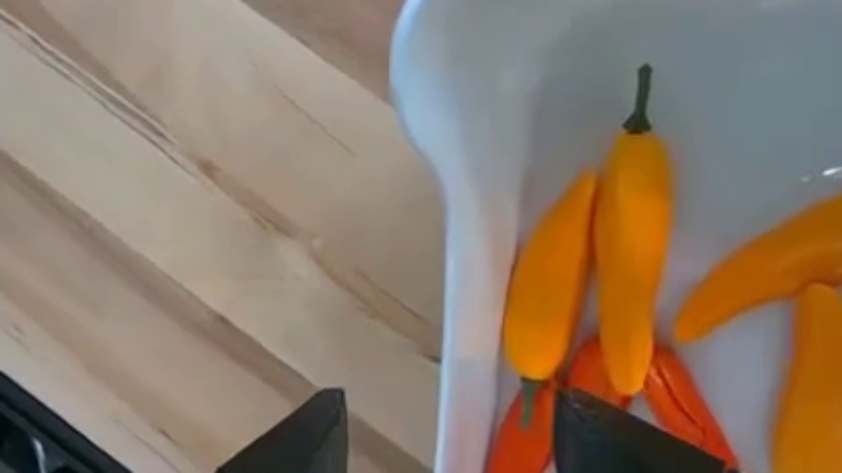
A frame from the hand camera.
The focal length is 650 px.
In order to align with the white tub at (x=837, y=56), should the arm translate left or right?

right

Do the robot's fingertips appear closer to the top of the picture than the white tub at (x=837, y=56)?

no

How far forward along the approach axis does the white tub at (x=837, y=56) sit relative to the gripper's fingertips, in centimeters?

3.8 cm

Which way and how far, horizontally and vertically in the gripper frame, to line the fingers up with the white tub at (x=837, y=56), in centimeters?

right 7.5 cm / up 5.8 cm

